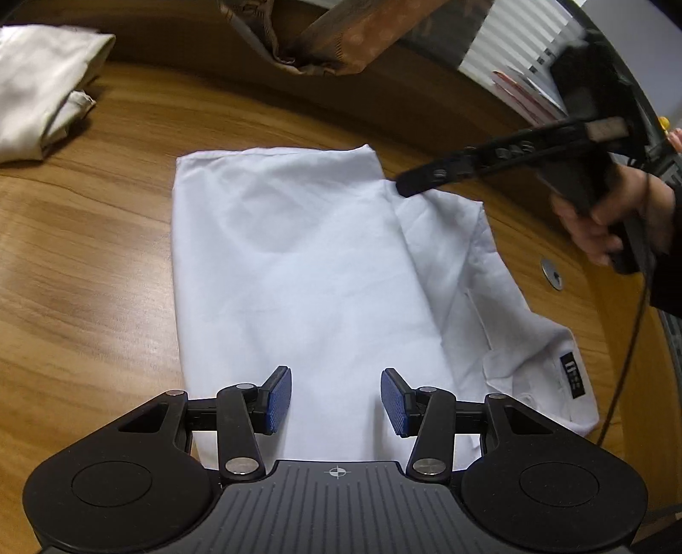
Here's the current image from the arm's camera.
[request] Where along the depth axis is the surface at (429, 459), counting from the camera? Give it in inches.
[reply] Approximately 2.5 inches
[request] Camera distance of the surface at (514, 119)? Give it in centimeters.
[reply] Approximately 34.8 centimeters
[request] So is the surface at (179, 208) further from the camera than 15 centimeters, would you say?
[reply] Yes
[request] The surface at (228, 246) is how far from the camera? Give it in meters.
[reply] Approximately 0.201 meters
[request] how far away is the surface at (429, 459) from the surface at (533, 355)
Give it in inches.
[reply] Approximately 10.6 inches
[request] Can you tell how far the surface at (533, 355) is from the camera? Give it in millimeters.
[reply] Approximately 271 millimeters
